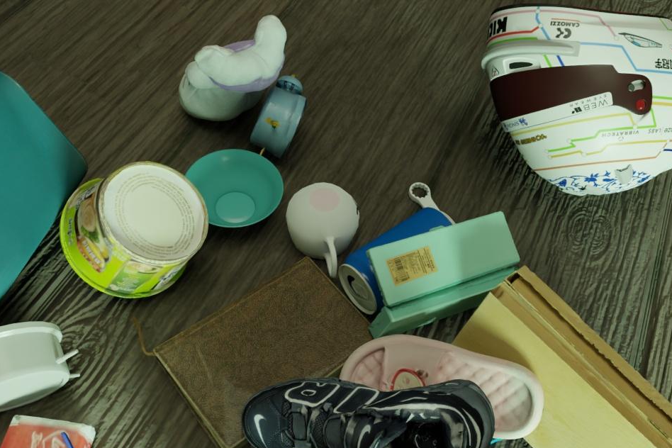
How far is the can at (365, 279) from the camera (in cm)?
79.6
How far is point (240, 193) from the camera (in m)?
0.80
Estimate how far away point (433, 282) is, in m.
0.72
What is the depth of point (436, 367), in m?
0.66
